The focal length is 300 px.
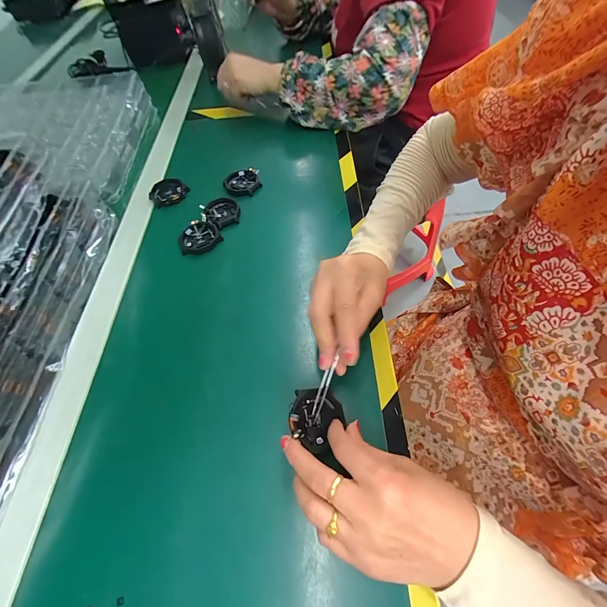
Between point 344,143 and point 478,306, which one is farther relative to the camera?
point 344,143

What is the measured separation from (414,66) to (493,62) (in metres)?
0.31

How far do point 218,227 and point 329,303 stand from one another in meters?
0.23

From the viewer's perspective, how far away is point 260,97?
1.649ft

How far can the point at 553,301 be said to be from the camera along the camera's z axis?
0.20 m

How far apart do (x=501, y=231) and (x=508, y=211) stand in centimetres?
3.1

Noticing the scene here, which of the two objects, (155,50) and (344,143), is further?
(155,50)

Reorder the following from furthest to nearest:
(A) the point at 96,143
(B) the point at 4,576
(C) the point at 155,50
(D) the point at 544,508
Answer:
(C) the point at 155,50 > (A) the point at 96,143 > (D) the point at 544,508 > (B) the point at 4,576

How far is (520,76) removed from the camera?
0.20m

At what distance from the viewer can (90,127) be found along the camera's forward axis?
50.8 cm

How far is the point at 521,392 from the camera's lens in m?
0.22

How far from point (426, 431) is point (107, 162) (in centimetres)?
58.7

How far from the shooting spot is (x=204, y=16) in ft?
1.63

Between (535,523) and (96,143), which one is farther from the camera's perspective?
(96,143)

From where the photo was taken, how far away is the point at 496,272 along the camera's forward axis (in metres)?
0.26

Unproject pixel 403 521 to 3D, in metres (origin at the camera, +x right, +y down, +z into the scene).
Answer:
(0.060, 0.131, 0.178)

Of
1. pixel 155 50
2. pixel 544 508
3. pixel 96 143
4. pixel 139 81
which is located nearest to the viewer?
pixel 544 508

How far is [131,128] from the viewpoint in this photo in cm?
50.1

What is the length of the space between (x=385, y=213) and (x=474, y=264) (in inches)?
4.20

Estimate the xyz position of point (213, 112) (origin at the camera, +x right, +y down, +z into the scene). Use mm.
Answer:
(-167, -356, 553)

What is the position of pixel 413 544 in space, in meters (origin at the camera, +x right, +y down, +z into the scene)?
(0.066, 0.145, 0.178)

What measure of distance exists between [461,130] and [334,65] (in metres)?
0.29

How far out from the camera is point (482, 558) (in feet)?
0.58
